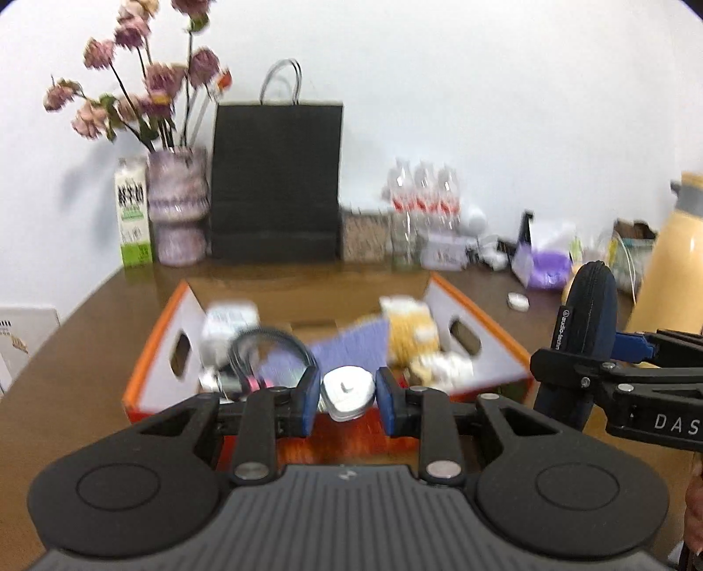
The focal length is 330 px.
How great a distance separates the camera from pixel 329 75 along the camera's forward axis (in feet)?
2.014

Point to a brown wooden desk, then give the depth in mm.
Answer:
(79,334), 347 mm

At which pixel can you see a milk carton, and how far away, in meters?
(132, 215), 0.563 meters

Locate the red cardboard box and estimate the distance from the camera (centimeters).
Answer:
[149, 352], 22.6 centimeters

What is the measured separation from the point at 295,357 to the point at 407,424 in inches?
9.83

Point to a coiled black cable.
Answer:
[272, 347]

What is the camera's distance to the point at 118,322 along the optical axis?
15.42 inches

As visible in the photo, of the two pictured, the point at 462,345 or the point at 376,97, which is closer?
the point at 462,345

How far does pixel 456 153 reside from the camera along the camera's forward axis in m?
0.736

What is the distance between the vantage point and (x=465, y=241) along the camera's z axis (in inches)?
27.69

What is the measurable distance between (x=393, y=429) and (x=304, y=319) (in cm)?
33.4

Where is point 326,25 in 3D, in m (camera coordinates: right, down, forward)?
(-0.053, -0.610, 0.558)

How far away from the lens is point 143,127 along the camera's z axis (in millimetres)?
477

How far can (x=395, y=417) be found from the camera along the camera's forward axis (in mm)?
95

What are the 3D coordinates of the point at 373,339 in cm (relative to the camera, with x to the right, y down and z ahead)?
(2.1, 4.2, 30.1)

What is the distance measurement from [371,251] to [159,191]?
17.95 inches

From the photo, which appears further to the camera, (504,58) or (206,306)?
(504,58)

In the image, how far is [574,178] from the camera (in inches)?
31.93

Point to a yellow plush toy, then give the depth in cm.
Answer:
(410, 330), 33.1 cm

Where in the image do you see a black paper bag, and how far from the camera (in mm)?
(277, 185), 594 mm

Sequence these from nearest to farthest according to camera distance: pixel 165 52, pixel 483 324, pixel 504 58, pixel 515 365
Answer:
pixel 515 365
pixel 483 324
pixel 165 52
pixel 504 58

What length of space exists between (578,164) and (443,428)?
1.098 meters

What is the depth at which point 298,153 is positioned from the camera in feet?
1.893
